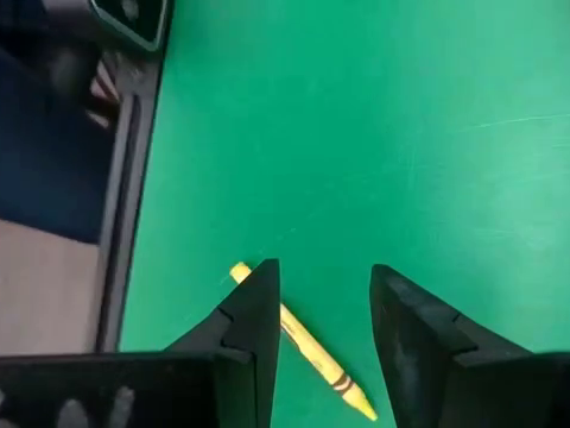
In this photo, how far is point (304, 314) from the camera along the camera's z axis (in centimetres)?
18.0

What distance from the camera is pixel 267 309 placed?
8.0 centimetres

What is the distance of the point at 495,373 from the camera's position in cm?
4.9

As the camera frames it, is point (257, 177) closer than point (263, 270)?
No

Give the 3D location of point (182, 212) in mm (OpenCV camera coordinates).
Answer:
(-52, -1, 198)

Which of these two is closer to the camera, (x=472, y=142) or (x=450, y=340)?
(x=450, y=340)

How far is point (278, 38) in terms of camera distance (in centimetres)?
19.2

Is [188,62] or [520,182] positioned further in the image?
[188,62]

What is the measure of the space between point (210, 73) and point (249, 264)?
10.1cm

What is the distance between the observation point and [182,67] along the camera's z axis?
8.06 inches

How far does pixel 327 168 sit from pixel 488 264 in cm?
8.2

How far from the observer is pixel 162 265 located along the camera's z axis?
198 millimetres

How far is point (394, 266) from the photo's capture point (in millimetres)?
171

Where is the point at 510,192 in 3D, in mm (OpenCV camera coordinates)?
(96, -9, 162)

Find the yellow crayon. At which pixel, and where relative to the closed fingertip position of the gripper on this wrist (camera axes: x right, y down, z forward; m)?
[315,354], offset (0.001, 0.044, 0.062)

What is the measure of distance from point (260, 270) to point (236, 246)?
0.092 metres

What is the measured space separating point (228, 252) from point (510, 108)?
0.143 metres

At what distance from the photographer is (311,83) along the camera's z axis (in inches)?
7.35
